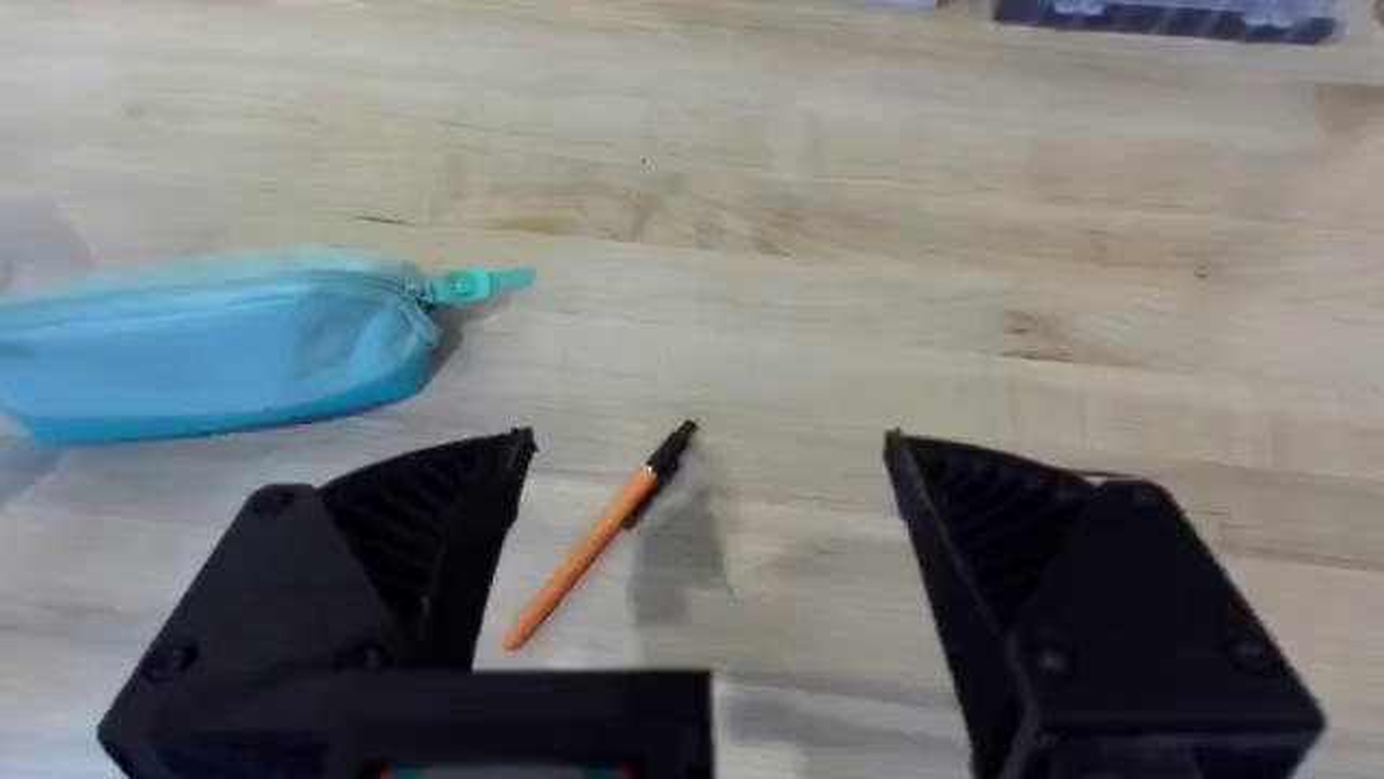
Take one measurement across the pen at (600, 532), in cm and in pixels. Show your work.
Actual span ~ 14.8 cm
Edges: (502, 645), (695, 424)
Span in pixels = sqrt((695 - 502)**2 + (645 - 424)**2) = 293 px
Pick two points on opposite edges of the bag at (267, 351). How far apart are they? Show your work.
Actual span ~ 9.0 cm
Edges: (255, 252), (276, 424)
Span in pixels = sqrt((276 - 255)**2 + (424 - 252)**2) = 173 px
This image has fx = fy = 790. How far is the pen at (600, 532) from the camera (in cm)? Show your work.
Depth = focal length * actual span / span in pixels = 790 * 14.8 / 293 = 39.9 cm
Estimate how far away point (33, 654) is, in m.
0.407
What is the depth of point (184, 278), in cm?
35.6
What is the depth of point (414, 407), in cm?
43.0
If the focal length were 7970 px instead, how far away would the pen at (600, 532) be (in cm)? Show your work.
Depth = focal length * actual span / span in pixels = 7970 * 14.8 / 293 = 402.6 cm
